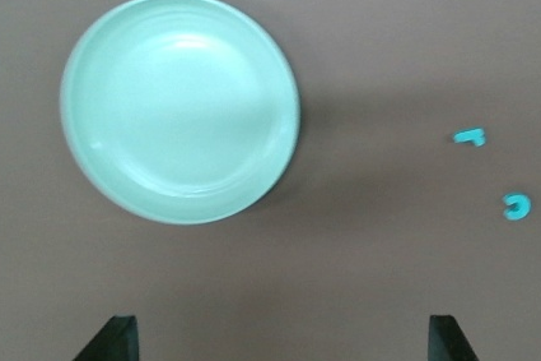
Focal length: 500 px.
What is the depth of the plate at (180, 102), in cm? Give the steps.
Actual size ≈ 20.1 cm
Edges: (61, 109), (299, 109)
Size in the image = 299 - 61 = 238 px
Depth = focal length · actual size / size in the image = 500 · 20.1 / 238 = 42.2 cm
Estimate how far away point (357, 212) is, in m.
0.465
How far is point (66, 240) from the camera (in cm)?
46.9
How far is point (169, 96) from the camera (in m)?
0.432
